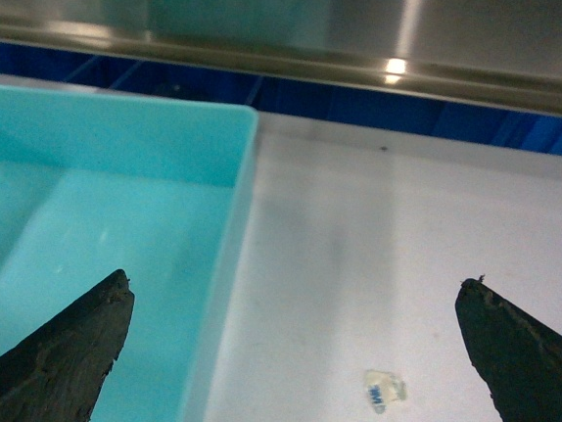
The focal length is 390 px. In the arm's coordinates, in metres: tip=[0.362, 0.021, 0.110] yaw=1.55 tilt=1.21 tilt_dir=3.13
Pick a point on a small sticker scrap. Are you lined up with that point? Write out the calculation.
Small sticker scrap: pixel (375, 390)
Where the gripper would land, going straight down: below the picture
Offset right in the picture: about 0.069 m
Offset up in the picture: about 0.021 m
Picture right, in the arm's axes = (cos(yaw), sin(yaw)) = (cos(1.55), sin(1.55)) = (0.021, 1.000)
Picture up, in the arm's axes = (-sin(yaw), cos(yaw)) = (-1.000, 0.021)
Move = offset right * picture right + offset up * picture up = 0.069 * (0.021, 1.000) + 0.021 * (-1.000, 0.021) = (-0.020, 0.069) m
New position = tip + move = (0.362, 0.021) + (-0.020, 0.069) = (0.342, 0.090) m
Length of the move = sqrt((-0.020)^2 + 0.069^2) = 0.072 m
Lined up (within 0.02 m)? 0.072 >= 0.02, so no
